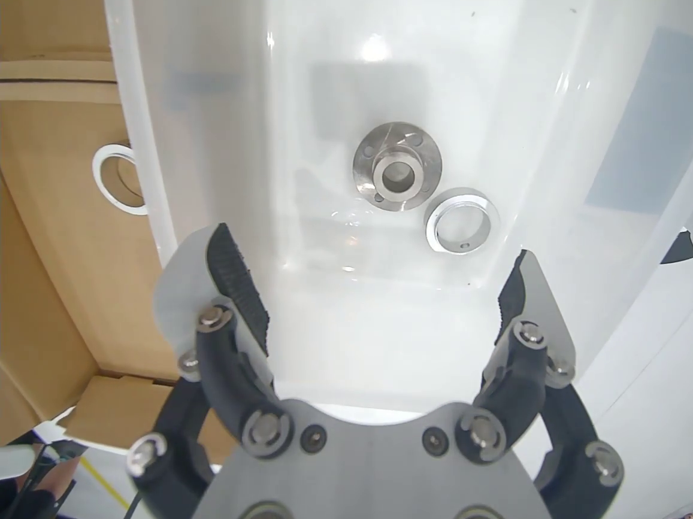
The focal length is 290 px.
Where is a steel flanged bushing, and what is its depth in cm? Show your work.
Position in the image: (398, 162)
Edge pixels: (369, 202), (425, 131)
Apparent size = √((425 − 369)² + (202 − 131)²) = 90 px
Real size ≈ 5.6 cm
Distance from the camera = focal length × real size / apparent size = 290 × 5.6 / 90 = 18.0 cm
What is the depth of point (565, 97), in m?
0.165
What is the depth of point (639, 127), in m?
0.119
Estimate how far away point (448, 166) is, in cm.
18.7
